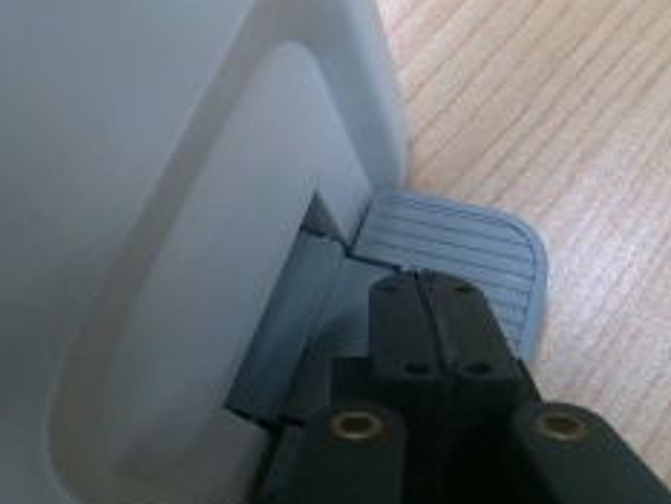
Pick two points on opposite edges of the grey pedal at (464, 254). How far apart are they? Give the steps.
Real size ≈ 3.9 cm
Endpoints: (374, 202), (545, 302)
Apparent size = √((545 − 374)² + (302 − 202)²) = 198 px
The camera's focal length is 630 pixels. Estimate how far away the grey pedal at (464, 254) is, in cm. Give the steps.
Depth = focal length × real size / apparent size = 630 × 3.9 / 198 = 12.4 cm
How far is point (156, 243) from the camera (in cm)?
6.5
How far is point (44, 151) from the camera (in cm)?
5.0
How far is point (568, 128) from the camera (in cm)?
13.7
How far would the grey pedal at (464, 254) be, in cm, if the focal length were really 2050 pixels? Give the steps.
Depth = focal length × real size / apparent size = 2050 × 3.9 / 198 = 40.4 cm
